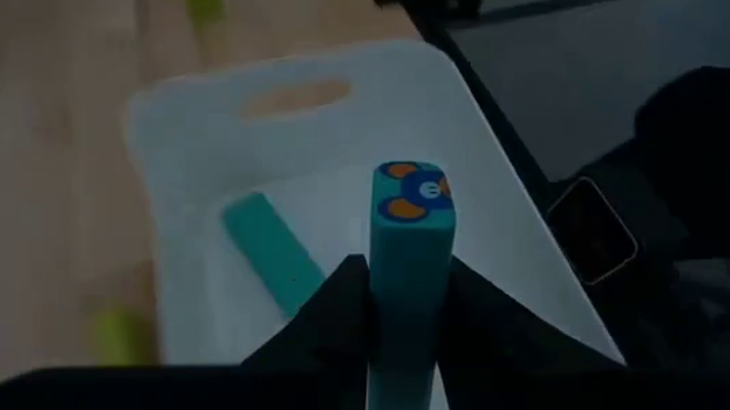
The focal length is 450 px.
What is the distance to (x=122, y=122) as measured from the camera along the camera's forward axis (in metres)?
0.280

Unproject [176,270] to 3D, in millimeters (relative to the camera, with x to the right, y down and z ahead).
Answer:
(-83, 29, 196)

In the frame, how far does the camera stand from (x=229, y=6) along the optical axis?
0.344 m

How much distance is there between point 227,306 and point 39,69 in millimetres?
231

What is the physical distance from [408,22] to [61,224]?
0.268 m

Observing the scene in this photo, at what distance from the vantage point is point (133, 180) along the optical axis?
25.8 cm

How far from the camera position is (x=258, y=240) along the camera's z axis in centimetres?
21.7

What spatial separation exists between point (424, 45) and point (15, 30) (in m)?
0.317

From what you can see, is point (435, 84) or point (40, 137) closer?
point (435, 84)

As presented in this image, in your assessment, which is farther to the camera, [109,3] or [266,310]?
[109,3]

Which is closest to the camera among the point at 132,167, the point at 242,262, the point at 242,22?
the point at 242,262

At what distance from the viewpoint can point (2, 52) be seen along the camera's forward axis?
31.1 centimetres

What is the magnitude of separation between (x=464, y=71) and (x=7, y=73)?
1.036ft

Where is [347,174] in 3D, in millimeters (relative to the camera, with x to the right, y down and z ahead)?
(-10, -17, 254)

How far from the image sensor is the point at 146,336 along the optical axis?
0.205 metres

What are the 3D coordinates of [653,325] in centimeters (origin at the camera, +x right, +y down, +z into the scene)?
(12.3, 5.2, 18.8)

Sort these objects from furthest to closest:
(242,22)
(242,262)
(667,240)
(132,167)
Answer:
(242,22)
(132,167)
(242,262)
(667,240)

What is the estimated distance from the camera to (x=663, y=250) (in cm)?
18.7

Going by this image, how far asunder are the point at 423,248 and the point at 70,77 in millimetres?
321

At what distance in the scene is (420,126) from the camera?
224 mm

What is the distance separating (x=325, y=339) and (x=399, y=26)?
314 mm

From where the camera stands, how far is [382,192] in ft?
0.272

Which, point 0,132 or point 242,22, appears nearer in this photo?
point 0,132
